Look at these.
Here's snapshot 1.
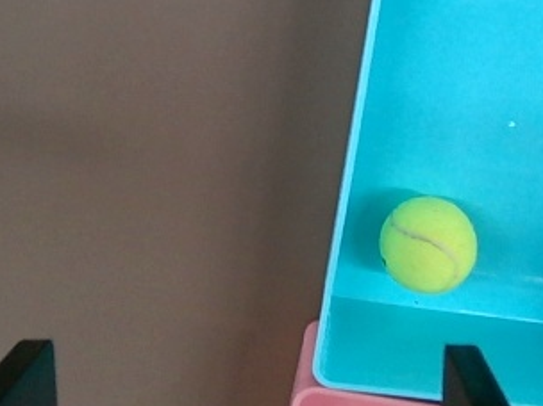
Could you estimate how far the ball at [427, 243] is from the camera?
45.1 centimetres.

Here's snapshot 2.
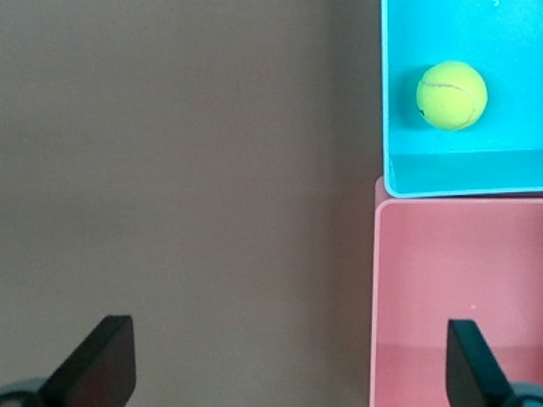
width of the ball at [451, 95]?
6.6 centimetres.

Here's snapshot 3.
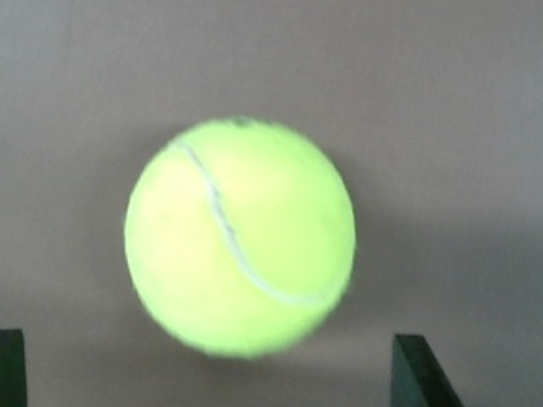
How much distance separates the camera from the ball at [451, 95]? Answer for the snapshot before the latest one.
49.6 centimetres.

